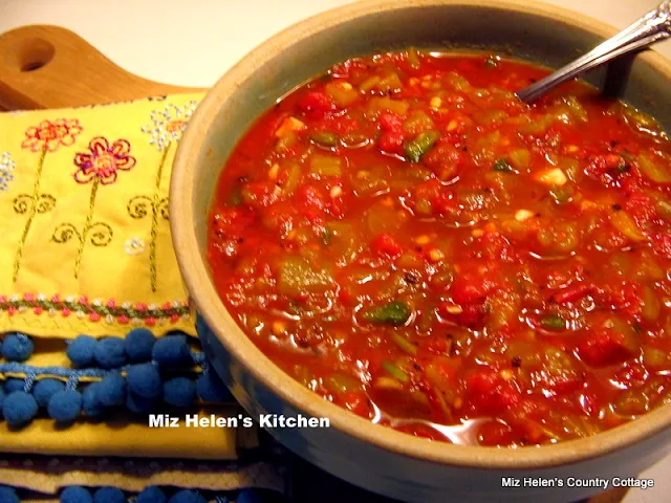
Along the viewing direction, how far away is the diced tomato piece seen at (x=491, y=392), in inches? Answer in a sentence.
The diced tomato piece seen at (x=491, y=392) is at a depth of 11.7 inches.
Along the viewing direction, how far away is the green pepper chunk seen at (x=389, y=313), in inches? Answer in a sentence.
The green pepper chunk seen at (x=389, y=313) is at a depth of 12.3 inches.
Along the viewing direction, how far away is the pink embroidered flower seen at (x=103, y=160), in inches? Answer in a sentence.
The pink embroidered flower seen at (x=103, y=160) is at a depth of 15.6 inches.
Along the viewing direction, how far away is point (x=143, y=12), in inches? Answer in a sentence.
Point (x=143, y=12) is at a depth of 20.4 inches.
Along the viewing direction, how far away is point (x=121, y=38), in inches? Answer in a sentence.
Point (x=121, y=38) is at a depth of 19.9 inches.
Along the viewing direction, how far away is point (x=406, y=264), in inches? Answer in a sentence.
Point (x=406, y=264) is at a depth of 12.8 inches.
